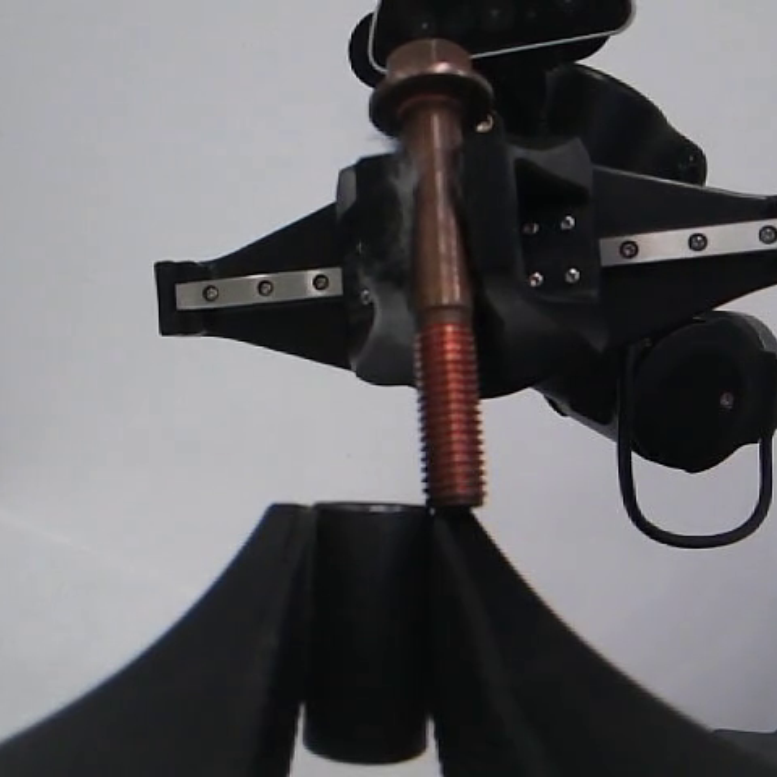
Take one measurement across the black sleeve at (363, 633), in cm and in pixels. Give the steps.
Real span ≈ 1.5 cm
Edges: (311, 632), (427, 635)
Span in the image = √((427 − 311)² + (635 − 632)²) = 116 px
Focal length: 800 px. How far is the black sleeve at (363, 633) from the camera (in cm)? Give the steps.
Distance from the camera = focal length × real span / span in the image = 800 × 1.5 / 116 = 10.3 cm
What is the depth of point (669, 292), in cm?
19.4
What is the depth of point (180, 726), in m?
0.06
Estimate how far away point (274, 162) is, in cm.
69.4
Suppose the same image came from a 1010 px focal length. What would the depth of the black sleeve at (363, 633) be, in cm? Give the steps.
Distance from the camera = focal length × real span / span in the image = 1010 × 1.5 / 116 = 13.1 cm
